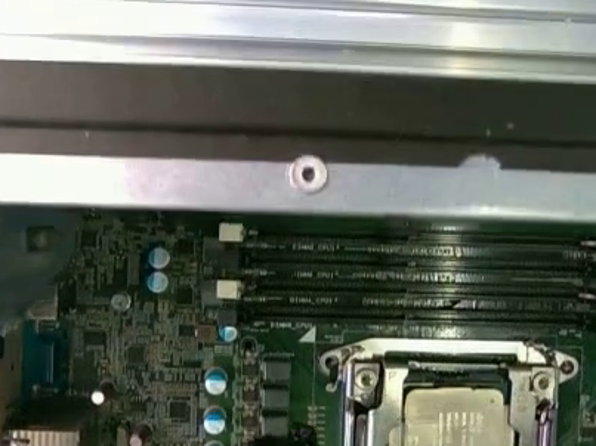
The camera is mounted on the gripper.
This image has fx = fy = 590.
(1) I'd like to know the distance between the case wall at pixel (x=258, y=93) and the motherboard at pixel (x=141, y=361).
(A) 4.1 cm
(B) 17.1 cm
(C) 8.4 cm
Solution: (B) 17.1 cm
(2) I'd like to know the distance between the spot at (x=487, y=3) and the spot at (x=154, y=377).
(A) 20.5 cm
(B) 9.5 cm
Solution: (A) 20.5 cm
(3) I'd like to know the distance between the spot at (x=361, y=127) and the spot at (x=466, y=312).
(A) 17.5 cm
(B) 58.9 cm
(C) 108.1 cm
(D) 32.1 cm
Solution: (A) 17.5 cm
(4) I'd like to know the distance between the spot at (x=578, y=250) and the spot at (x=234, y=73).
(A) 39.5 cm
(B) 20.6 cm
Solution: (B) 20.6 cm
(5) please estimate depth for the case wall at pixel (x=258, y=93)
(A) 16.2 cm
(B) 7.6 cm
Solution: (B) 7.6 cm
